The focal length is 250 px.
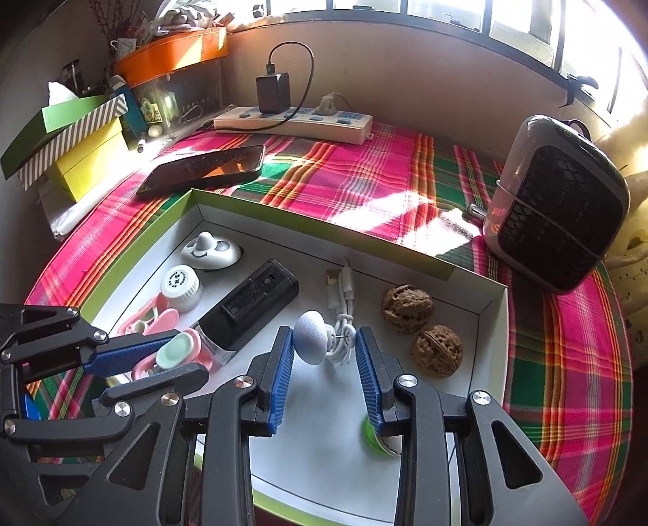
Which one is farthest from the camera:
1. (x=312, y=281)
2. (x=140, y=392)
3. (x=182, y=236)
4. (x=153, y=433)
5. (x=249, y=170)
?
(x=249, y=170)

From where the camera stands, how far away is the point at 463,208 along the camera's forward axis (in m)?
0.222

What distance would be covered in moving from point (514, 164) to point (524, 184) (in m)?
0.018

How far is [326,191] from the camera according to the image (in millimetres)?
226

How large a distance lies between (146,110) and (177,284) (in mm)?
525

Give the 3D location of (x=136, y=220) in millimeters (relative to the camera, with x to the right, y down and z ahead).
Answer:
(-199, -54, 210)

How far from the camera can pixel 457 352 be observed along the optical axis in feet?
0.365

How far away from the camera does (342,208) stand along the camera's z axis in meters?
0.211

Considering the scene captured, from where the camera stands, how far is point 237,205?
168 millimetres

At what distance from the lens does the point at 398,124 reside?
379 millimetres

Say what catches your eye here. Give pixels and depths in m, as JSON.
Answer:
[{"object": "grey knob", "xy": [310, 338], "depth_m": 0.106}, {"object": "round cap", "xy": [180, 283], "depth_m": 0.139}, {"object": "shallow white tray", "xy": [492, 308], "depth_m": 0.127}, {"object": "black case", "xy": [251, 312], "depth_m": 0.128}]

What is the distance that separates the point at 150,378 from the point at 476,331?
182 mm

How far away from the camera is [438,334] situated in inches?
4.54

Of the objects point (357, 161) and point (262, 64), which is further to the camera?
point (262, 64)

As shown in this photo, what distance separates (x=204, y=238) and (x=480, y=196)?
0.288 meters

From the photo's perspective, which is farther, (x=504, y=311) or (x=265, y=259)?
(x=265, y=259)

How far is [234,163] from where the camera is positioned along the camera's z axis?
247 mm

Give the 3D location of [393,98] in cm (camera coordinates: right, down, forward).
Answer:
(12.5, -30.3, 34.7)
